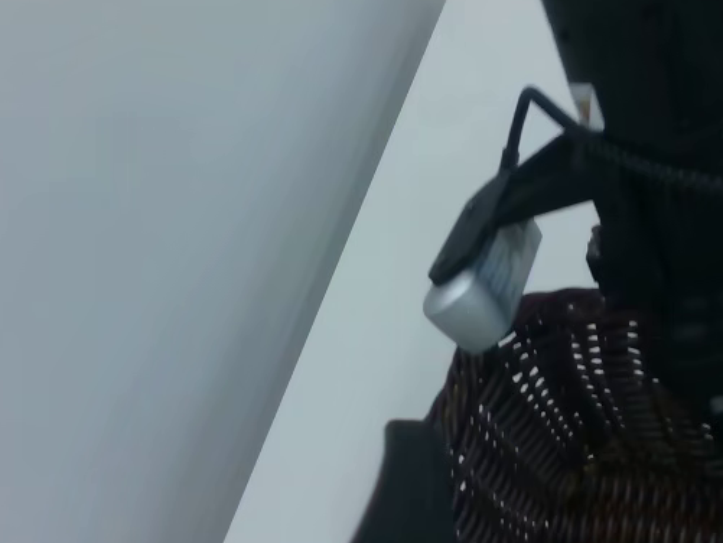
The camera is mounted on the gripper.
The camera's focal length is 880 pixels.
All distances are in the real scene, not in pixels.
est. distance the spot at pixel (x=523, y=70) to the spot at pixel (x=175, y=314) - 0.359 m.
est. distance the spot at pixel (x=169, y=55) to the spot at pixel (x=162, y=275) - 0.164 m.
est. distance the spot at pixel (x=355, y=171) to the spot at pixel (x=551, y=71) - 0.212 m.
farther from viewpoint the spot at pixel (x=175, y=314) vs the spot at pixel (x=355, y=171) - The spot at pixel (x=355, y=171).
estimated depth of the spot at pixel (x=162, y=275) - 0.676 m.
